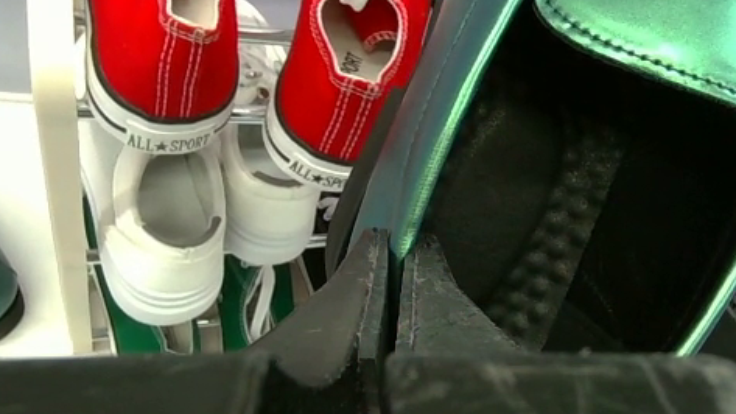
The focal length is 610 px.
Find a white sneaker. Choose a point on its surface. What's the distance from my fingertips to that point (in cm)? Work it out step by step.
Where the fingertips would meet: at (402, 241), depth ≈ 14.9 cm
White sneaker: at (157, 206), depth ≈ 35.2 cm
Ahead = object depth − fingertip depth = 35.2 − 14.9 = 20.3 cm
Right of the fingertips ≈ -15.0 cm
Down from the fingertips ≈ 0.2 cm
Total distance = √(ahead² + right² + down²) = √(20.3² + (-15.0)² + 0.2²) = 25.2 cm
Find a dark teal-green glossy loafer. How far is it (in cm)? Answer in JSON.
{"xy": [637, 58], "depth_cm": 11.9}
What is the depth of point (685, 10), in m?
0.120
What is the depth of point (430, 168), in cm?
12.4
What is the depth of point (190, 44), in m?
0.239
